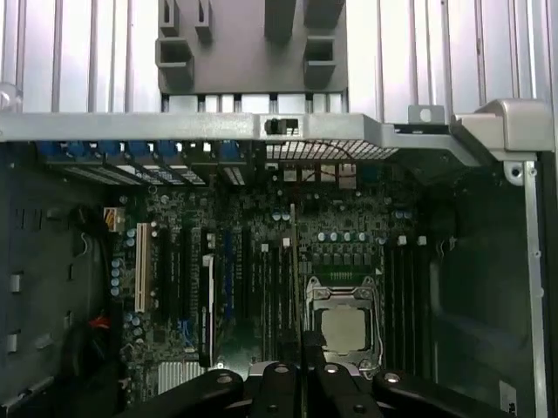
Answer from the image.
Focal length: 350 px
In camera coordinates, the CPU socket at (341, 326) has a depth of 339 millimetres.
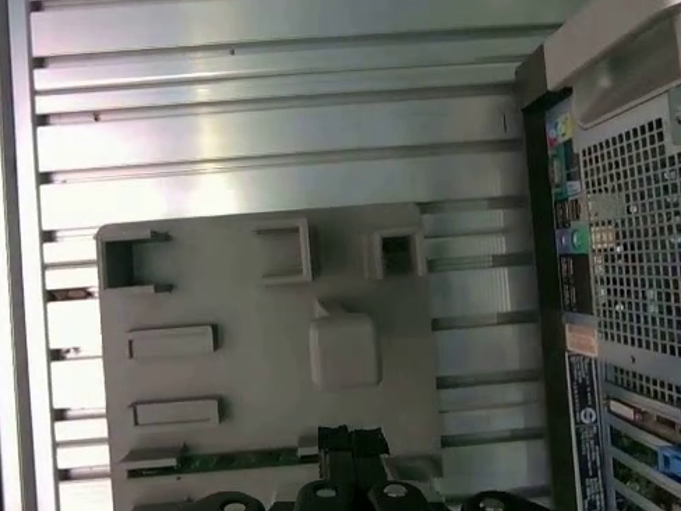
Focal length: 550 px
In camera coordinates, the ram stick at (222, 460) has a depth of 357 millimetres.
